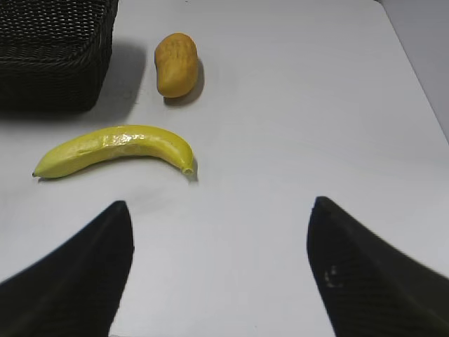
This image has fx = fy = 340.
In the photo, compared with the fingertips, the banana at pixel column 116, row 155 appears higher.
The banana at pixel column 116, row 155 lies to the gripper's left.
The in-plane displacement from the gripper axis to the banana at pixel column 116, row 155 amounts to 12.3 cm to the left and 9.8 cm down.
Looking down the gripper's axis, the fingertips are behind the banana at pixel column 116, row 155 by 28.1 cm.
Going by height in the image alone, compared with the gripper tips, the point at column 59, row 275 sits lower.
